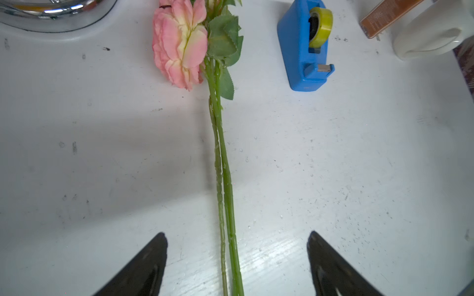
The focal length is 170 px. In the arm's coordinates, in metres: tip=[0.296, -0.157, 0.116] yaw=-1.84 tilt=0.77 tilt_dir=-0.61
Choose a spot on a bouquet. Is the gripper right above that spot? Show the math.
Bouquet: pixel (198, 40)
Spot straight below the gripper: (208, 213)
Gap right in the image ≈ -0.026 m
Gap up in the image ≈ 0.147 m
Image right, in the arm's axes = (cos(yaw), sin(yaw)) = (cos(-1.84), sin(-1.84)) = (-0.266, -0.964)
Image up, in the arm's axes = (-sin(yaw), cos(yaw)) = (0.964, -0.266)
Move = gap right * image right + gap up * image up = -0.026 * (-0.266, -0.964) + 0.147 * (0.964, -0.266) = (0.149, -0.014) m
Goal = tip + move = (0.296, -0.157) + (0.149, -0.014) = (0.445, -0.171) m
Length of the move = sqrt(0.149^2 + (-0.014)^2) = 0.150 m
Lined up (within 0.02 m)? 0.150 >= 0.02, so no
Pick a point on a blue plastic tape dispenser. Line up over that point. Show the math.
Blue plastic tape dispenser: pixel (305, 25)
Spot straight below the gripper: (208, 213)
Gap right in the image ≈ 0.117 m
Gap up in the image ≈ 0.231 m
Image right, in the arm's axes = (cos(yaw), sin(yaw)) = (cos(-1.84), sin(-1.84)) = (-0.266, -0.964)
Image up, in the arm's axes = (-sin(yaw), cos(yaw)) = (0.964, -0.266)
Move = gap right * image right + gap up * image up = 0.117 * (-0.266, -0.964) + 0.231 * (0.964, -0.266) = (0.192, -0.174) m
Goal = tip + move = (0.296, -0.157) + (0.192, -0.174) = (0.488, -0.331) m
Length of the move = sqrt(0.192^2 + (-0.174)^2) = 0.259 m
Lined up before the move (within 0.02 m)? 0.259 >= 0.02, so no
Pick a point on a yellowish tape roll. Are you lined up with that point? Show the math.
Yellowish tape roll: pixel (323, 13)
Spot straight below the gripper: (208, 213)
Gap right in the image ≈ 0.132 m
Gap up in the image ≈ 0.236 m
Image right, in the arm's axes = (cos(yaw), sin(yaw)) = (cos(-1.84), sin(-1.84)) = (-0.266, -0.964)
Image up, in the arm's axes = (-sin(yaw), cos(yaw)) = (0.964, -0.266)
Move = gap right * image right + gap up * image up = 0.132 * (-0.266, -0.964) + 0.236 * (0.964, -0.266) = (0.192, -0.190) m
Goal = tip + move = (0.296, -0.157) + (0.192, -0.190) = (0.488, -0.347) m
Length of the move = sqrt(0.192^2 + (-0.190)^2) = 0.270 m
Lined up (within 0.02 m)? 0.270 >= 0.02, so no
